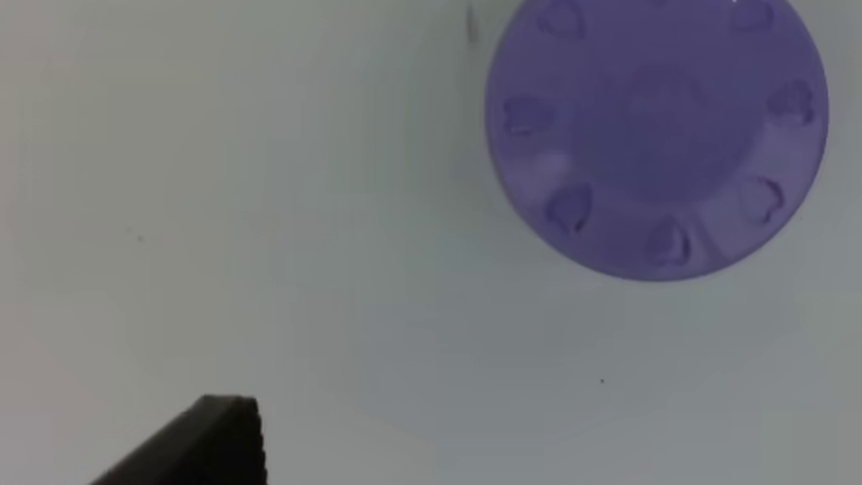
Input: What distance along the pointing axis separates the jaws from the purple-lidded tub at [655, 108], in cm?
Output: 11 cm
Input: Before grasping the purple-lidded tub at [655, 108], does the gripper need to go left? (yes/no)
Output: no
